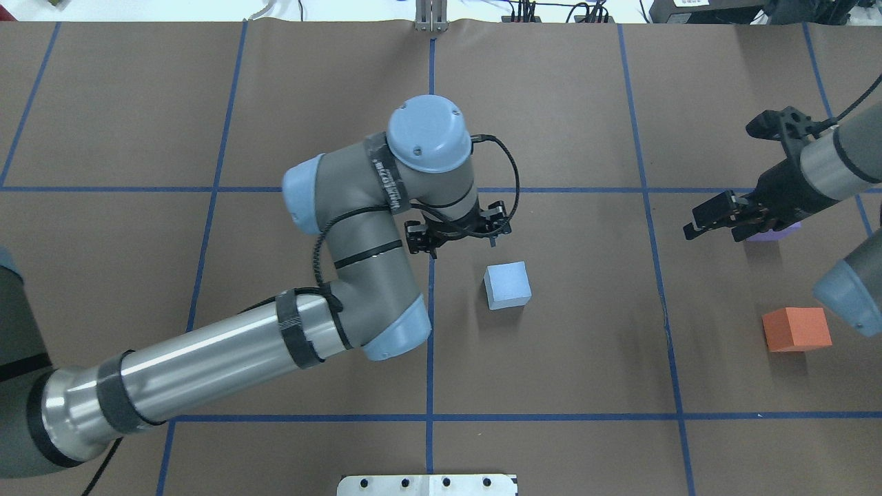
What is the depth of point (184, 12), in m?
1.187
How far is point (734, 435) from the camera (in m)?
0.757
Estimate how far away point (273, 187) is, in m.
0.895
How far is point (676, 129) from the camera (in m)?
0.949
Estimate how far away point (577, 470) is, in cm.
73.4
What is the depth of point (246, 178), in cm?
90.1
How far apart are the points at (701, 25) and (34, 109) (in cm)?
137.6
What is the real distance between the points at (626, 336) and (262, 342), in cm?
59.1
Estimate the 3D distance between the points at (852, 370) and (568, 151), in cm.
59.4
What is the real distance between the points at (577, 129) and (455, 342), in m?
0.482
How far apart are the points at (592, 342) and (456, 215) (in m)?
0.380
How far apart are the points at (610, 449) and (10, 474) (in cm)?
72.3
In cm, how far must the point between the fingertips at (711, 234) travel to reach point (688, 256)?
15.2
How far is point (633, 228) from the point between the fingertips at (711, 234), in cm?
16.7
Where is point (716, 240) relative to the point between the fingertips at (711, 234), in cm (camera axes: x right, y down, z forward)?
9.4, 0.7, 15.3
